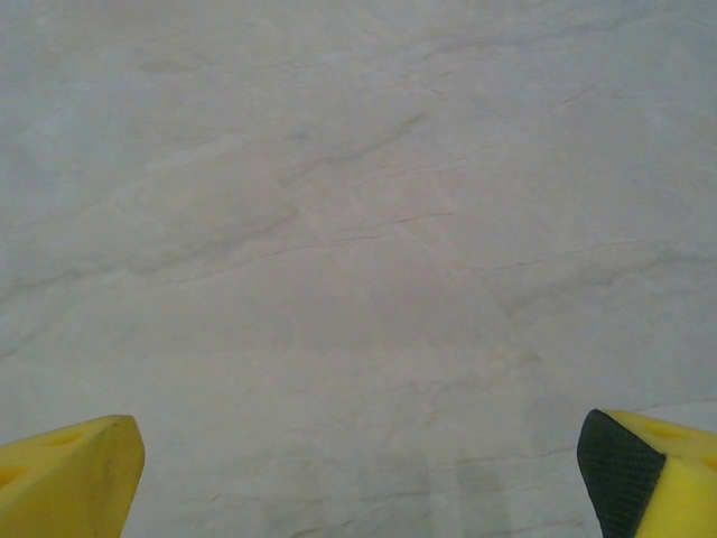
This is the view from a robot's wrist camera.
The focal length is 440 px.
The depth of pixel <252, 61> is 28.9 centimetres.
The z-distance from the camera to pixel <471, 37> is 28.2 centimetres.
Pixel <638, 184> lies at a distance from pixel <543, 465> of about 15.1 centimetres.
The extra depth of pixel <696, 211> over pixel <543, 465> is 4.2 centimetres.
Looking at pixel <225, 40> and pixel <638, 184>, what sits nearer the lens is pixel <638, 184>.
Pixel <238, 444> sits 18.8 centimetres from the camera.
